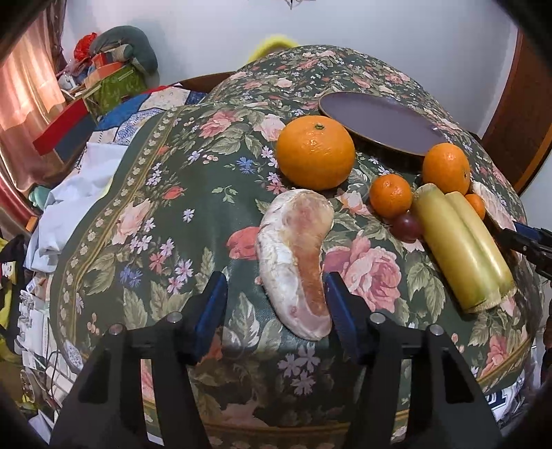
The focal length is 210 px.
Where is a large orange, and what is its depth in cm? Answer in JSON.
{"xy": [315, 149], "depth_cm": 14.4}
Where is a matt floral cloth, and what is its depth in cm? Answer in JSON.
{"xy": [196, 181], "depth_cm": 16.7}
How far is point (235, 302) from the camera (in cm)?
11.4
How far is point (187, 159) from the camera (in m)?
0.205
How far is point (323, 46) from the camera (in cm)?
46.9
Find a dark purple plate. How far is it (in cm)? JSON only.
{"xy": [380, 120], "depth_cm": 25.6}
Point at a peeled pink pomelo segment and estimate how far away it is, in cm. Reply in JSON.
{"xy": [297, 220], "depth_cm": 12.9}
